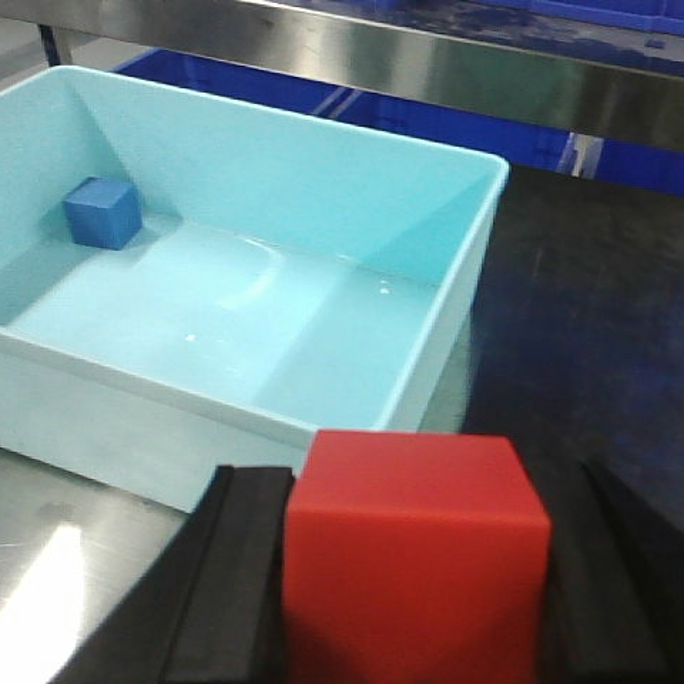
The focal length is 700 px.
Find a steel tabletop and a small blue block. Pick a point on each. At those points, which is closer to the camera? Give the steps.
Steel tabletop: at (22, 570), depth ~ 31.4 cm
Small blue block: at (100, 213), depth ~ 47.2 cm
Compare the depths: 31.4 < 47.2
Closer: steel tabletop
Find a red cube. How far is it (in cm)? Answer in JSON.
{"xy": [418, 535], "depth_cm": 9.1}
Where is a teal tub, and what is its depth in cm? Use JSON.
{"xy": [121, 415], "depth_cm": 29.3}
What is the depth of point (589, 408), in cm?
40.9
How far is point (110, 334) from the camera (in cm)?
42.7
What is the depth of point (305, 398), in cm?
39.9
